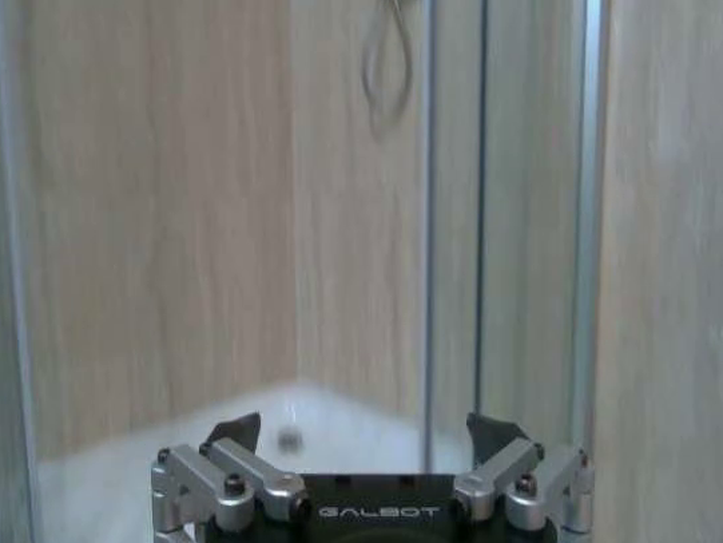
**How far does the camera sit from the spot at <147, 443>?
A: 23.3 inches
B: 41.3 inches**
B

**How much farther from the camera is the spot at <577, 471> than the spot at <512, 518>?
A: 3.5 inches
B: 6.6 inches
C: 1.0 inches
D: 1.9 inches**
C

**what is distance of the spot at <389, 504> to the camera
A: 7.8 inches
B: 5.1 inches
C: 11.8 inches**
B

**what depth is the spot at <201, 491> at
A: 1.4 inches
B: 2.1 inches
C: 5.1 inches
D: 3.3 inches**
C

